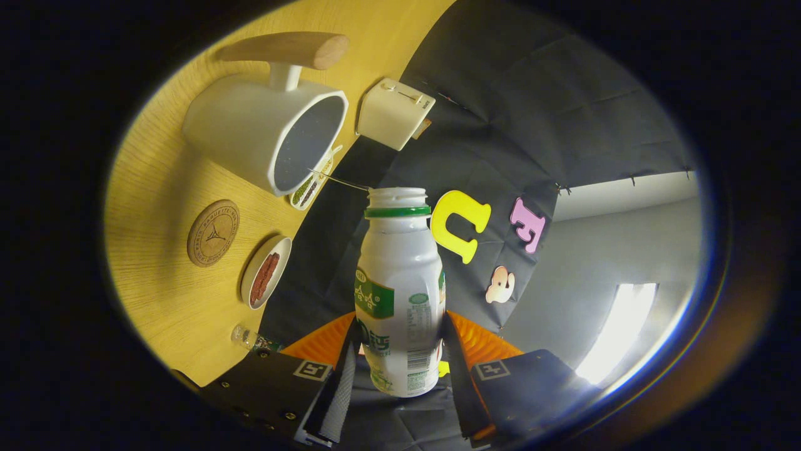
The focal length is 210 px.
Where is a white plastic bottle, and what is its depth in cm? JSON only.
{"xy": [399, 282], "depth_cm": 10.0}
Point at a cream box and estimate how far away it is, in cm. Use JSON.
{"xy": [393, 113], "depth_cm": 43.5}
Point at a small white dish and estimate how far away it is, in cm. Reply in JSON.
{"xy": [266, 270], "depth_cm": 36.5}
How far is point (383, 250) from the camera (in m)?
0.104
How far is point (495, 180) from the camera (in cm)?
109.2
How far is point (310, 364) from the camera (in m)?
0.064
